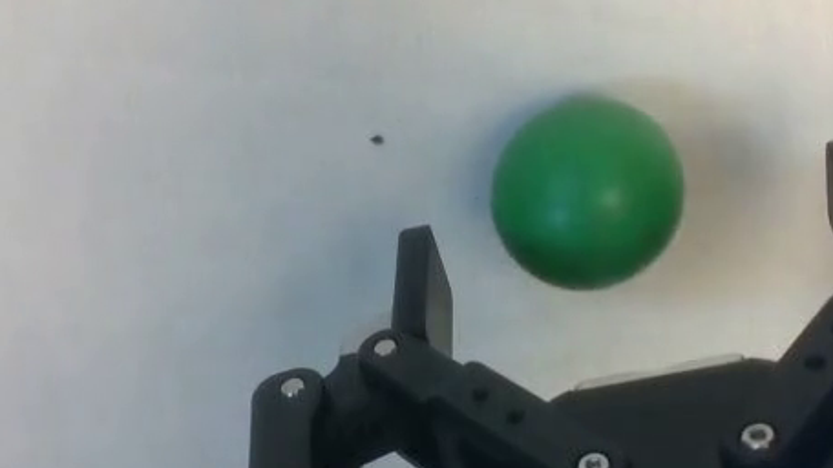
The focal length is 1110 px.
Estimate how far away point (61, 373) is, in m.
0.327
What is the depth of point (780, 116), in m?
0.265
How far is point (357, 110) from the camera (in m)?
0.267
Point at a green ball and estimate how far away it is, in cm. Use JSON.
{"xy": [585, 189], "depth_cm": 23.6}
